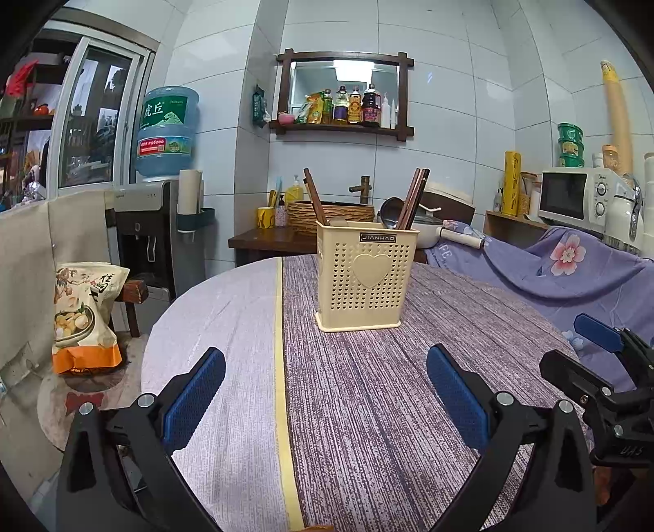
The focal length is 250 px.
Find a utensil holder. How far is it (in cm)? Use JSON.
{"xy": [364, 259], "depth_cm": 33.5}
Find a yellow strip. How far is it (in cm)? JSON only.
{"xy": [289, 475], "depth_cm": 14.8}
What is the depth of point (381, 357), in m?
0.309
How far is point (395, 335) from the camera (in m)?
0.363
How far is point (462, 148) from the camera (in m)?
1.139
